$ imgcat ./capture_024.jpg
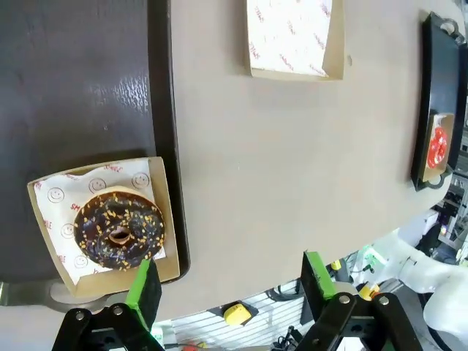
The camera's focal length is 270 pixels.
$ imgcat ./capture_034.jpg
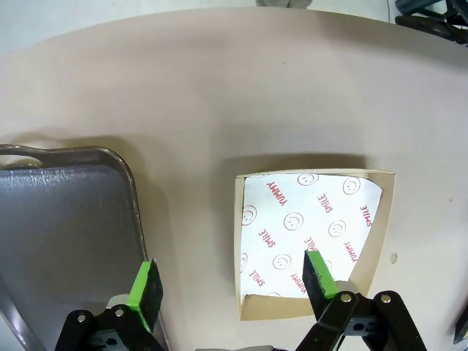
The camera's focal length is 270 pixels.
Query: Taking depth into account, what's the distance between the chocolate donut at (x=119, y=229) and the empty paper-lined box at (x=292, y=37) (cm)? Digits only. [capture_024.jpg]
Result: 28.5
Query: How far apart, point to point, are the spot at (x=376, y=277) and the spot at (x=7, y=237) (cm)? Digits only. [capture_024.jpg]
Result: 96.6
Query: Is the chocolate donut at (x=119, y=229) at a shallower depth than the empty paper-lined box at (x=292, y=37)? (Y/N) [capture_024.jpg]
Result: Y
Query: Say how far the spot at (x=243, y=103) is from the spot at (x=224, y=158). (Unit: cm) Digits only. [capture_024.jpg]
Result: 6.5
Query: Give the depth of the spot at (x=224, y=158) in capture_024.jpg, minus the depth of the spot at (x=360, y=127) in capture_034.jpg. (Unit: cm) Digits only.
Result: 9.3
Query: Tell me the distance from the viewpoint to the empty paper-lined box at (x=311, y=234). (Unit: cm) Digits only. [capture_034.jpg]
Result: 23.1
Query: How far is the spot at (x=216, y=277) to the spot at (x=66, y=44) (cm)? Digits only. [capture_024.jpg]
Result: 33.8
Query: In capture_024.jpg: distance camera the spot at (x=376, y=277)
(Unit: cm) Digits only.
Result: 76.9
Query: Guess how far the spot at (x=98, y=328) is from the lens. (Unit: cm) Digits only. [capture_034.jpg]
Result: 7.7
